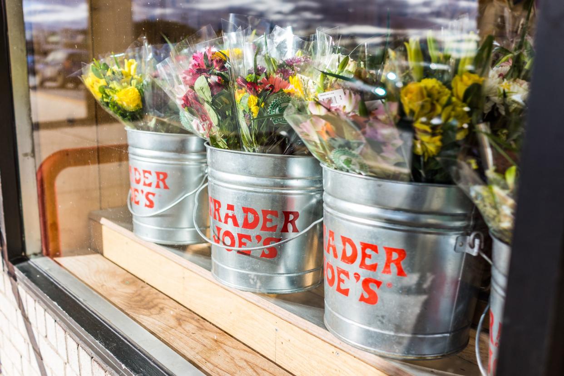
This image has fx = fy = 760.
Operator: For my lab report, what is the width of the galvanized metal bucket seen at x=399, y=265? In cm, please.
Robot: approximately 27 centimeters
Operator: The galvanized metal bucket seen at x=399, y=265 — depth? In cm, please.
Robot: approximately 126 centimeters
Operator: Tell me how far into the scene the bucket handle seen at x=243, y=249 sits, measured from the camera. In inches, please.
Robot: approximately 61 inches
